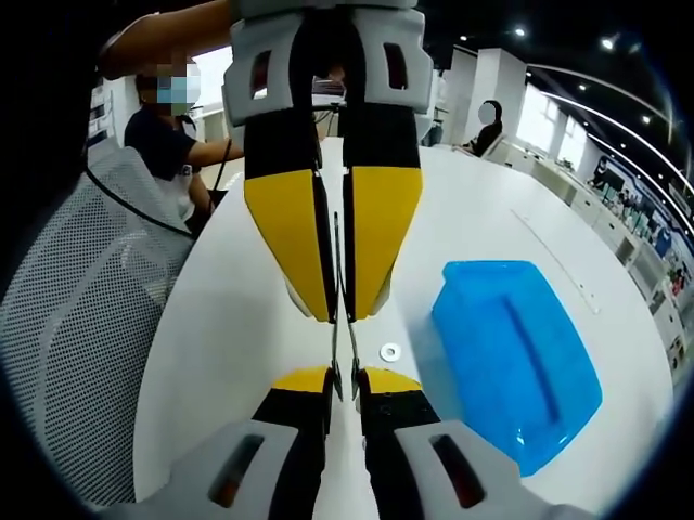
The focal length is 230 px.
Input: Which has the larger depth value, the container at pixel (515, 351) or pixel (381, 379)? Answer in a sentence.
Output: That would be the container at pixel (515, 351).
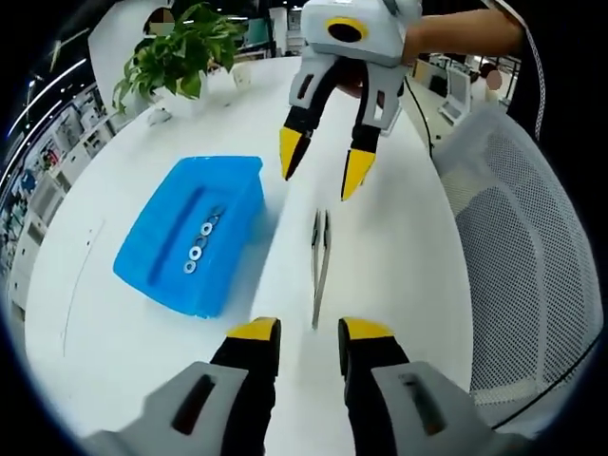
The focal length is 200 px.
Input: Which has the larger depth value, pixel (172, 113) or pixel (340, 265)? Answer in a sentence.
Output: That would be pixel (172, 113).
